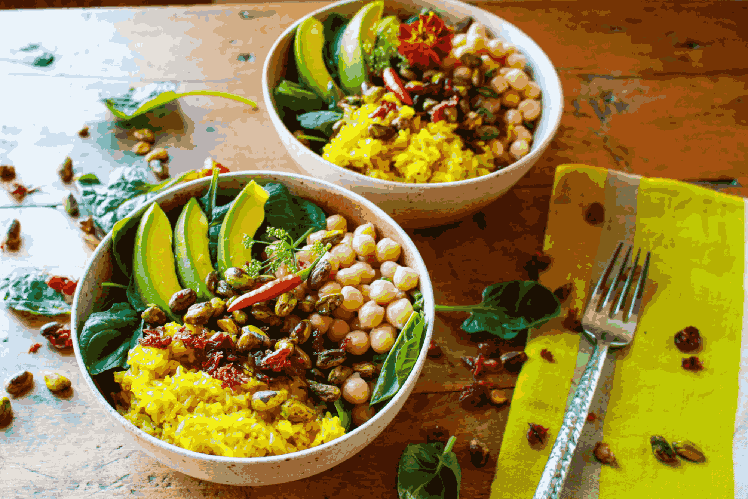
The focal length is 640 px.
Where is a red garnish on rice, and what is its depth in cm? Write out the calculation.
Pixel: (425, 39)
Opposite edges: (401, 53), (449, 27)
Span in pixels = sqrt((449 - 401)^2 + (53 - 27)^2) = 55 px
Actual span: about 3.4 cm
Depth = focal length * actual span / span in pixels = 640 * 3.4 / 55 = 39.6 cm
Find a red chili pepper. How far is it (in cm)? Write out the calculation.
Pixel: (272, 288)
Opposite edges: (227, 310), (321, 257)
Span in pixels = sqrt((321 - 227)^2 + (310 - 257)^2) = 108 px
Actual span: about 5.2 cm
Depth = focal length * actual span / span in pixels = 640 * 5.2 / 108 = 30.8 cm
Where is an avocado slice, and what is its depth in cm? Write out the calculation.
Pixel: (155, 261)
Opposite edges: (150, 205), (169, 319)
Span in pixels = sqrt((169 - 150)^2 + (319 - 205)^2) = 116 px
Actual span: about 5.7 cm
Depth = focal length * actual span / span in pixels = 640 * 5.7 / 116 = 31.4 cm
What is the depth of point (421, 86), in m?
0.381
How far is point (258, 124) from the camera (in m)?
0.447
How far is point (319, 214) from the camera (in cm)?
34.9
